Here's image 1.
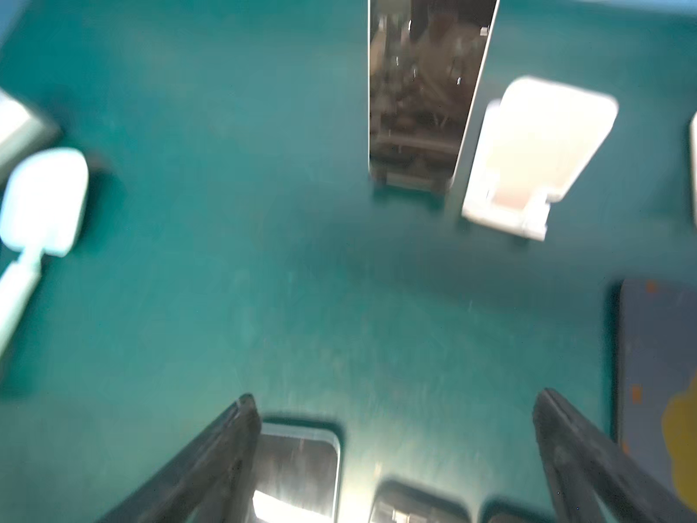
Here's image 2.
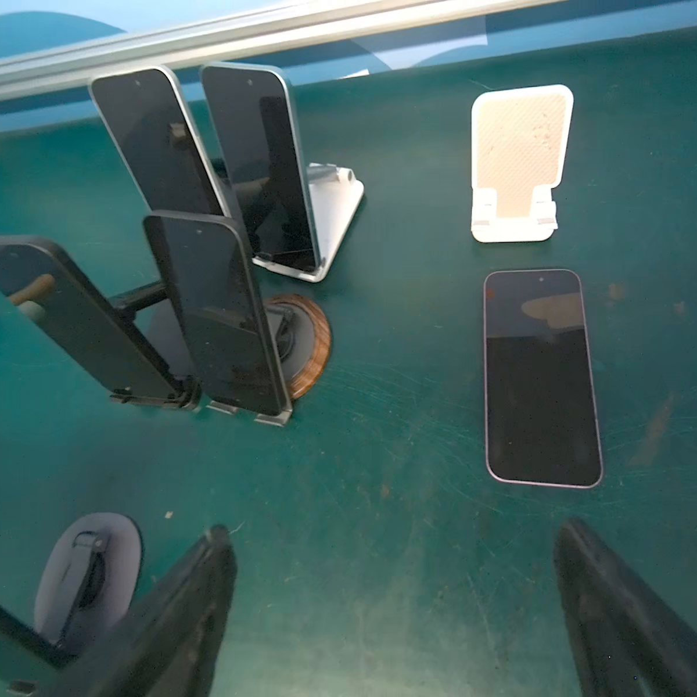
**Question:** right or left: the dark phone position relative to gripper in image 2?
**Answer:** left

